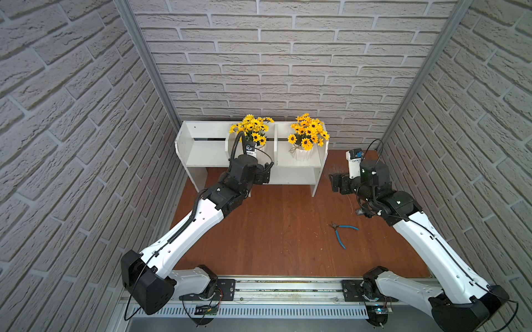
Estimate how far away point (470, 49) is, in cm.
68.9
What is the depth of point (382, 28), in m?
0.78
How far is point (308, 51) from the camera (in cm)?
85.0
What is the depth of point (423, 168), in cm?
90.1
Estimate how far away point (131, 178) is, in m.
0.78
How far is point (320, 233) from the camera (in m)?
0.91
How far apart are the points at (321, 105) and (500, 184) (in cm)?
73.1
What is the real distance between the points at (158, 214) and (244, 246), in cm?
46.6
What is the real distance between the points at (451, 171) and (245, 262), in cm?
87.9
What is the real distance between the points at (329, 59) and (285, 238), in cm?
81.3
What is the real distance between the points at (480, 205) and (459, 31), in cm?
62.9
